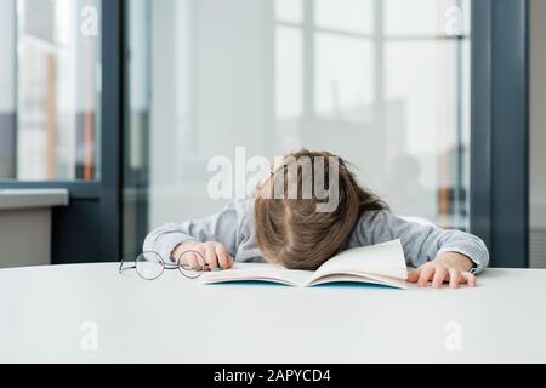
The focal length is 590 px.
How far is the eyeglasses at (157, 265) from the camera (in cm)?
103.7
